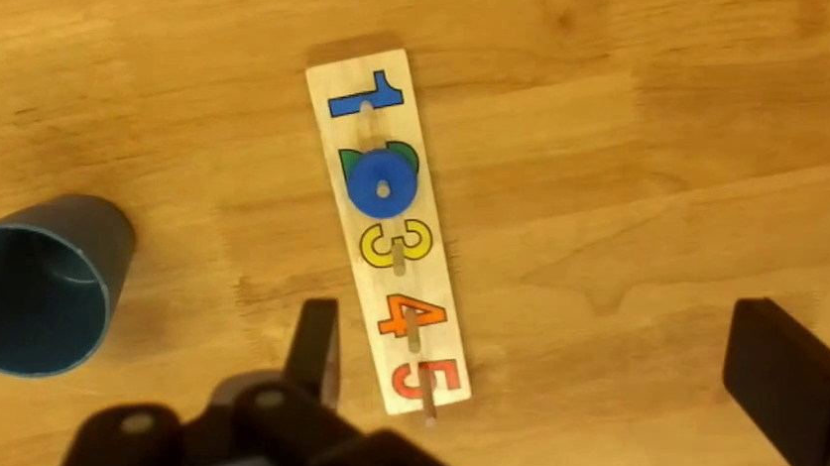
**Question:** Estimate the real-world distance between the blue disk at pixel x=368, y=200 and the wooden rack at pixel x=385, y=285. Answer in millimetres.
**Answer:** 54

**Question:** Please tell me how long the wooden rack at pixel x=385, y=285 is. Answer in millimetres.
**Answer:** 205

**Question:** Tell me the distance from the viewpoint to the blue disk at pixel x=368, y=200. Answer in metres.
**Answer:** 0.384

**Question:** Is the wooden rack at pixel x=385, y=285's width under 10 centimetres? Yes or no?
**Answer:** yes

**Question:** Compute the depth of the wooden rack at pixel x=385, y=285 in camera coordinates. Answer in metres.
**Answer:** 0.411

